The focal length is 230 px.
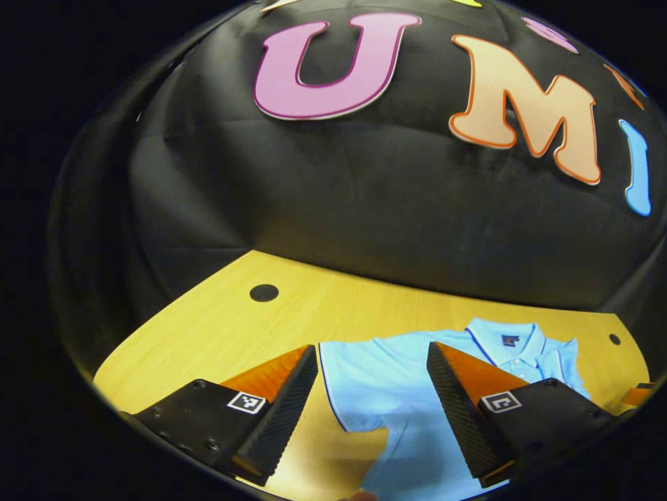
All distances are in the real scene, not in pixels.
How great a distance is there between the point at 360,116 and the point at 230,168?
279 millimetres

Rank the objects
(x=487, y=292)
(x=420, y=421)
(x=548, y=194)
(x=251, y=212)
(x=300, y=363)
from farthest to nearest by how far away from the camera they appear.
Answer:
(x=251, y=212)
(x=487, y=292)
(x=548, y=194)
(x=420, y=421)
(x=300, y=363)

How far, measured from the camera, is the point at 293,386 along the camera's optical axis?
3.64 inches

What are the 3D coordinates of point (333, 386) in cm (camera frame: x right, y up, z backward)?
(-0.8, -17.4, -21.1)

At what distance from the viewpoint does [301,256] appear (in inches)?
18.42

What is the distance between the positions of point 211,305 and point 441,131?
1.546 ft

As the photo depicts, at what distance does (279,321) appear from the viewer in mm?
313

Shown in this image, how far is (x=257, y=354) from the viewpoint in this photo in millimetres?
250

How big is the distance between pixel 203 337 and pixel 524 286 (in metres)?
0.57

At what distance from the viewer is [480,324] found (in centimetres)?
28.7

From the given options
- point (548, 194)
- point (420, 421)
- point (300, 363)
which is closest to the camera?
point (300, 363)

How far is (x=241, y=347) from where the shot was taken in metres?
0.26

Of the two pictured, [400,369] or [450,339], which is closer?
[400,369]

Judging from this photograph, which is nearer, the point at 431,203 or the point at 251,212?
the point at 431,203

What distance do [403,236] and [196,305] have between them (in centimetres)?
38.0

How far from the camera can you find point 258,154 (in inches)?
14.38

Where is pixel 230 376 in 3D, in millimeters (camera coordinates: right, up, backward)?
(-134, -167, -209)

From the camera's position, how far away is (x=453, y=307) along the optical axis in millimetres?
354

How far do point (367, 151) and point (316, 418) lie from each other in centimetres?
39.9

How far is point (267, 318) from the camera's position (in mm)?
318

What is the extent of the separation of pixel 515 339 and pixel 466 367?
0.937 ft

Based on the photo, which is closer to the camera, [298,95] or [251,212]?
[298,95]

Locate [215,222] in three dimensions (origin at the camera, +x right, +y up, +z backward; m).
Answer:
(-0.281, 0.074, -0.472)
